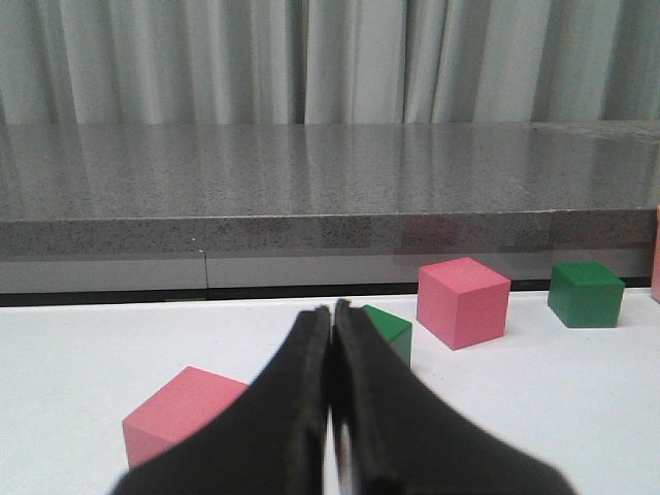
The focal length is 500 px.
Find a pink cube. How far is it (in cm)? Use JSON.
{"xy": [464, 296], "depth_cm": 45.4}
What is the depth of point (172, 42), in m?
1.069
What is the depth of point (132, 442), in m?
0.302
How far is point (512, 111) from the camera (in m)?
1.150
